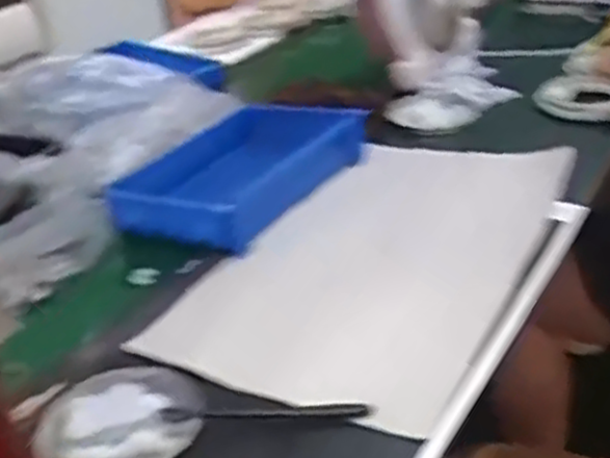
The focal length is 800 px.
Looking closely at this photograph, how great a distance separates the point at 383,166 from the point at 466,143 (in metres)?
0.160

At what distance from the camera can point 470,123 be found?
1203 millimetres

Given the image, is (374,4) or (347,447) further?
(374,4)

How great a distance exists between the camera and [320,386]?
1.053 m

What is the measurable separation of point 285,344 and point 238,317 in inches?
2.77

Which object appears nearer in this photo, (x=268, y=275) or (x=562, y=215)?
(x=562, y=215)

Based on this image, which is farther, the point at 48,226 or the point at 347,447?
the point at 48,226

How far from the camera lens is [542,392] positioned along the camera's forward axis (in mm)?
1384

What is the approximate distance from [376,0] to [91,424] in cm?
86.4

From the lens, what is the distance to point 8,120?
120.3 cm

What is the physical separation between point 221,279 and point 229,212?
0.192m

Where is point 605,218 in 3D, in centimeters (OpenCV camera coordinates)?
(40.7, -1.5, 108.6)

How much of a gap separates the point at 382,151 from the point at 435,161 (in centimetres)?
7.9

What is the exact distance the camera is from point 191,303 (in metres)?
1.058

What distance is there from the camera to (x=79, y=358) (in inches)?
29.52

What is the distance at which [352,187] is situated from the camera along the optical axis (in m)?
1.033

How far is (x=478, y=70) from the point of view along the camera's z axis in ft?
4.447

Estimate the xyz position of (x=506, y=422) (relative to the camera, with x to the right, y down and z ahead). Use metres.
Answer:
(0.344, 0.329, 1.381)

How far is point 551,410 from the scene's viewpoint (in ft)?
4.556

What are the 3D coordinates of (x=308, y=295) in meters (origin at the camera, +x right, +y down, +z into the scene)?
(0.004, 0.084, 1.030)

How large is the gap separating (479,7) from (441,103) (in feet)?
1.900

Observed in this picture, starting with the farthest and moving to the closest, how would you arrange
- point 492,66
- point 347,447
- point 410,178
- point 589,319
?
1. point 492,66
2. point 589,319
3. point 410,178
4. point 347,447

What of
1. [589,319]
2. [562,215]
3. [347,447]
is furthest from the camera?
[589,319]
